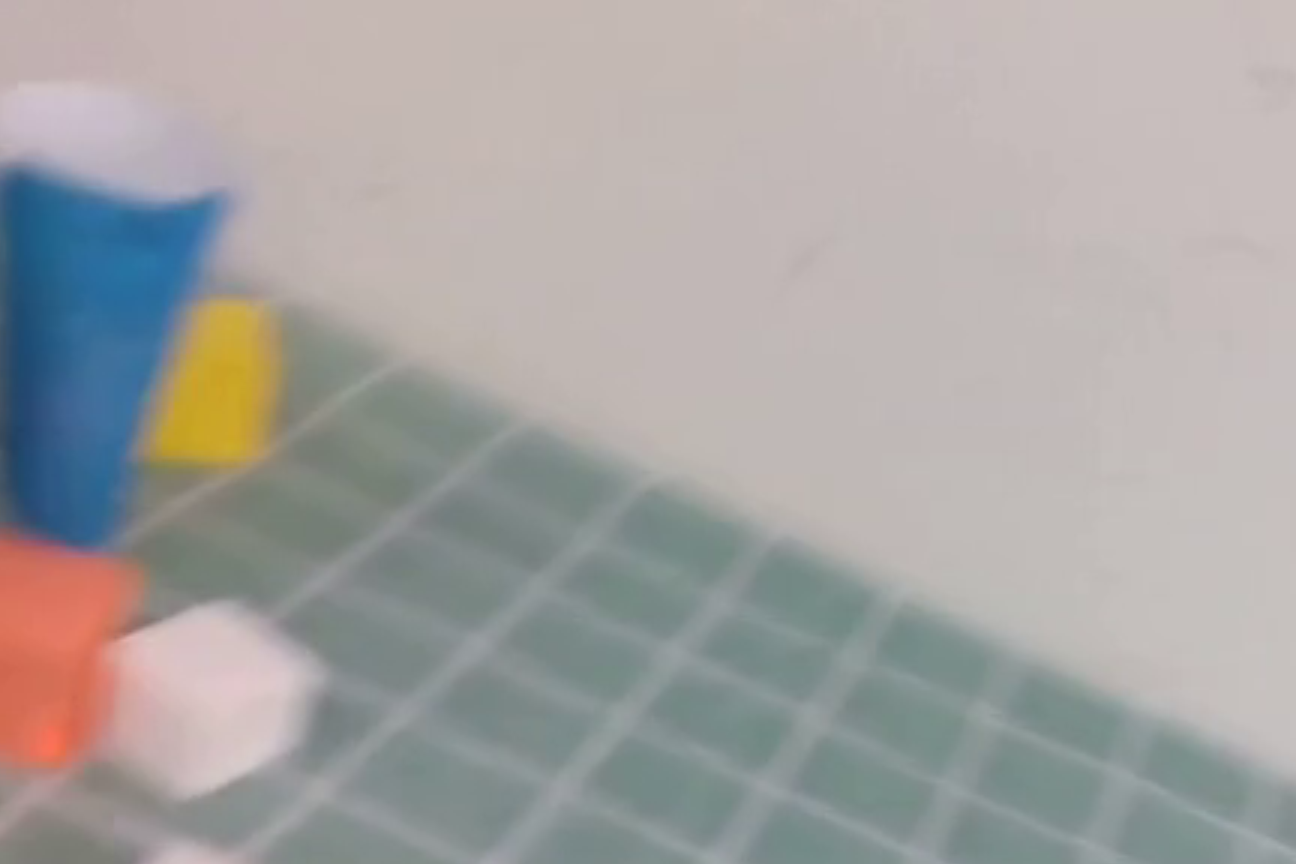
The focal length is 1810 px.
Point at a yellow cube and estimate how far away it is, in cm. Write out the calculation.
Location: (220, 394)
Edges: (201, 462), (238, 298)
Span in the image = sqrt((238 - 201)^2 + (462 - 298)^2) = 168 px
Actual span: about 4.7 cm
Distance from the camera = focal length * actual span / span in the image = 1810 * 4.7 / 168 = 50.6 cm
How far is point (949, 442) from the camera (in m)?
0.575
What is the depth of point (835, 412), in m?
0.579
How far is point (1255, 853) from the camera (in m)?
0.535
